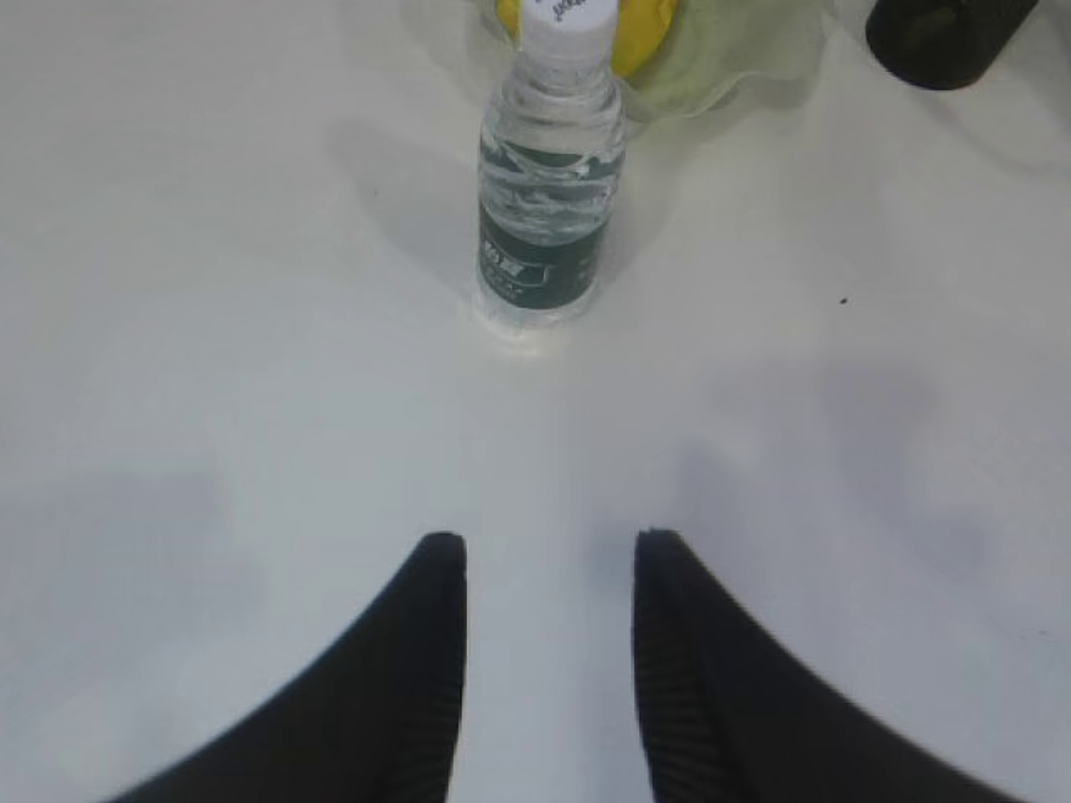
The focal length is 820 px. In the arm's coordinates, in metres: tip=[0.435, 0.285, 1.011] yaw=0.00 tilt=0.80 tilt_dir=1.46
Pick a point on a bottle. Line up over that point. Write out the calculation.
Bottle: pixel (553, 134)
Where the gripper would land: (476, 692)
Error right in the picture ≈ 0.014 m
Error up in the picture ≈ 0.179 m
Picture right, in the arm's axes = (cos(yaw), sin(yaw)) = (cos(0.00), sin(0.00)) = (1.000, 0.000)
Picture up, in the arm's axes = (-sin(yaw), cos(yaw)) = (0.000, 1.000)
Move = error right × picture right + error up × picture up = 0.014 × (1.000, 0.000) + 0.179 × (0.000, 1.000) = (0.014, 0.179) m
Target = tip + move = (0.435, 0.285) + (0.014, 0.179) = (0.449, 0.464) m
Length of the move = √(0.014² + 0.179²) = 0.180 m
Already lined up (within 0.02 m)? 0.180 ≥ 0.02, so no
